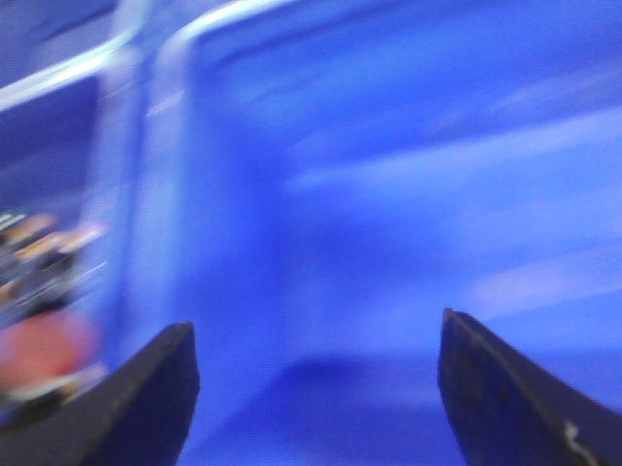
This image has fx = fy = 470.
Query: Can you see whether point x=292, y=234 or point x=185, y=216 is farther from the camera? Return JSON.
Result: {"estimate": "point x=292, y=234"}
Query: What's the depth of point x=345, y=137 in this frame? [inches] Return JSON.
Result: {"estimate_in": 17.0}
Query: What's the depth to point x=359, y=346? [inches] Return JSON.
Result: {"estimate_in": 14.5}
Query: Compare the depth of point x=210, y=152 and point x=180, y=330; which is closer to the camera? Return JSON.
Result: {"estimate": "point x=180, y=330"}
